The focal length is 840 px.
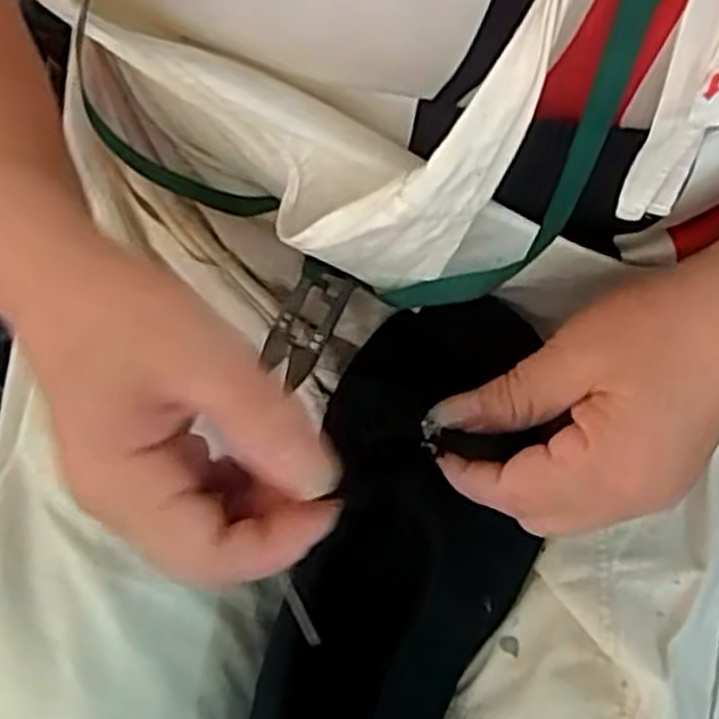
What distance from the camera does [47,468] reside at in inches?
15.27

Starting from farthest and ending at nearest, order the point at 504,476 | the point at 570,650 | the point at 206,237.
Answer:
the point at 206,237 → the point at 570,650 → the point at 504,476

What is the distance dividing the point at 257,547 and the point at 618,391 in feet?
0.407

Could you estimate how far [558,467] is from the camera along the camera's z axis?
0.897ft

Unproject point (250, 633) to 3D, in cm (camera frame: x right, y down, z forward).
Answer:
(-4.8, 12.3, 37.0)

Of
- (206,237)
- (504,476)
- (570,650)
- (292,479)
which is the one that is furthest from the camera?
(206,237)

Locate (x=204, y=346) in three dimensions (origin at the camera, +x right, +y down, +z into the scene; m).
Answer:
(-0.045, -0.003, 0.259)

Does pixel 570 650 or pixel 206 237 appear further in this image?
pixel 206 237

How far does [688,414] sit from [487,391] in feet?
0.239

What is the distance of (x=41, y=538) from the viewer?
14.55 inches

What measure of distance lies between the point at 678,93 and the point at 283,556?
17.0 centimetres

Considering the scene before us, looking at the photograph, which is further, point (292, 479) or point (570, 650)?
point (570, 650)

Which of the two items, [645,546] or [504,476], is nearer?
[504,476]

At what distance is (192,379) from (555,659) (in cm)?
18.7

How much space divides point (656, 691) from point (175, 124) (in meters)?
0.279

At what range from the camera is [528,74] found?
210 mm

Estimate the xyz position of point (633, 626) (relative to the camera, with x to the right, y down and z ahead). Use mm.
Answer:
(107, 104, 311)

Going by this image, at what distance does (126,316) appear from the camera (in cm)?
25.8

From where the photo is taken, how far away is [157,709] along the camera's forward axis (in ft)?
1.115

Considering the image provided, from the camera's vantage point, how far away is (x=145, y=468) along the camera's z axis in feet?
0.822

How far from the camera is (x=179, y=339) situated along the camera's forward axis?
0.258 metres

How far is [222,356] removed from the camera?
259mm

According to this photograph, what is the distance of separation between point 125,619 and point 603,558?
19.7 cm
